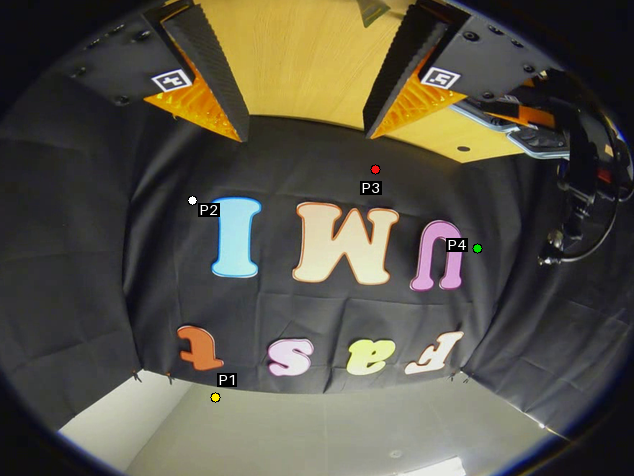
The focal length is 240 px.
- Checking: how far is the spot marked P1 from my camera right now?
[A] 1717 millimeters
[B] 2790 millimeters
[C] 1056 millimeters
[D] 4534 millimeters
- A
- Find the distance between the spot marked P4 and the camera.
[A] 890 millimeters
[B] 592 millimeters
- A
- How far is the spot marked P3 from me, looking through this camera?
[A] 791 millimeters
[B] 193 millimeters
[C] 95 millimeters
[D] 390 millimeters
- A
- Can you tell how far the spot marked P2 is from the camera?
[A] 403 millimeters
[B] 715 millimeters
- B
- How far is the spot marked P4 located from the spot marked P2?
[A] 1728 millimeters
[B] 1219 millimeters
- B
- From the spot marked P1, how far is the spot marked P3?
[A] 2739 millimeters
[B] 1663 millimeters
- A
